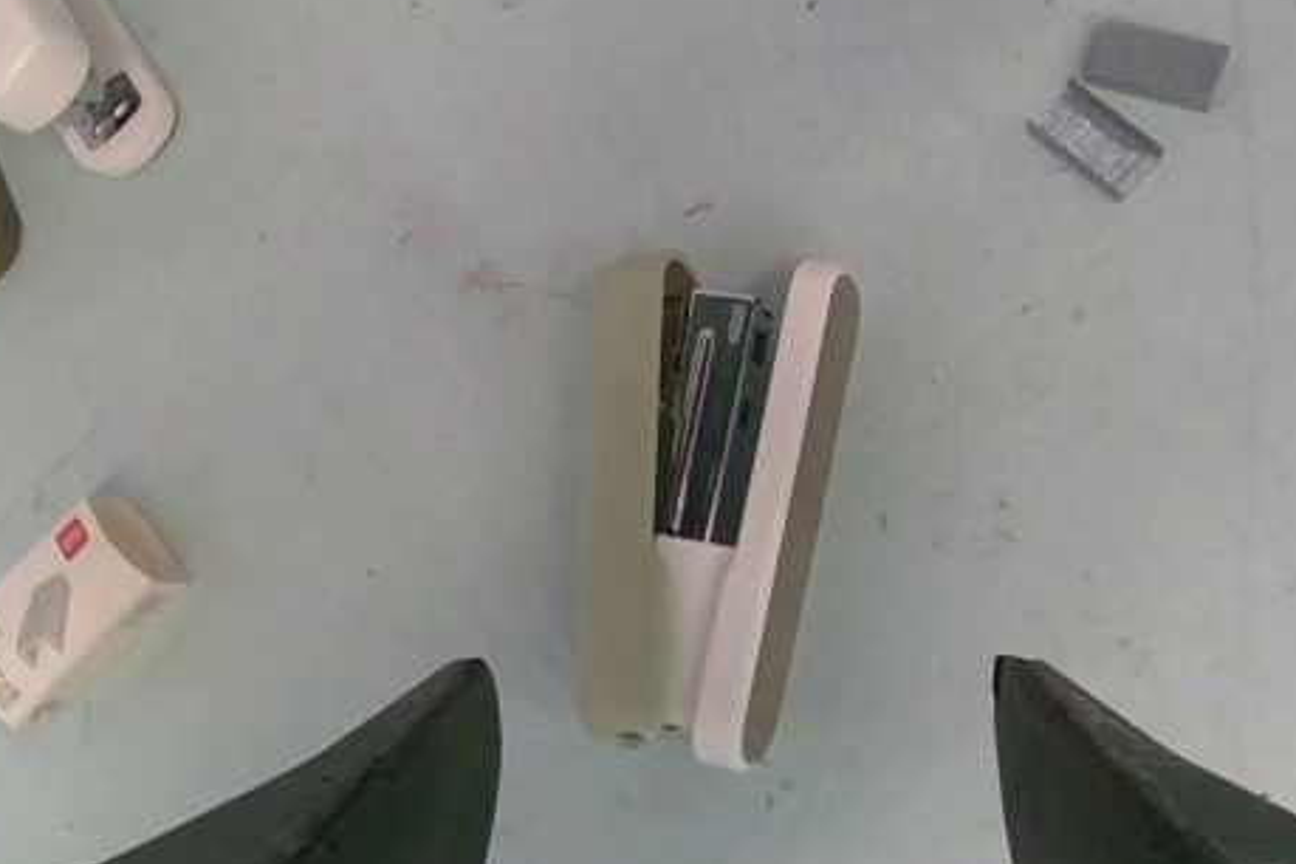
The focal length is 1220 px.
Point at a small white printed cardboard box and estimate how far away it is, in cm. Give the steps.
Pixel: (57, 619)
Opposite edges: (16, 564), (108, 656)
Size in pixels = sqrt((108 - 16)^2 + (656 - 564)^2) = 130 px
Physical size: about 3.2 cm
Depth = focal length * physical size / size in pixels = 1220 * 3.2 / 130 = 30.0 cm
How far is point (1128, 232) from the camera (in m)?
0.26
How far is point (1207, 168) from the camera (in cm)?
25.2
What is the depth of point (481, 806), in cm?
14.1
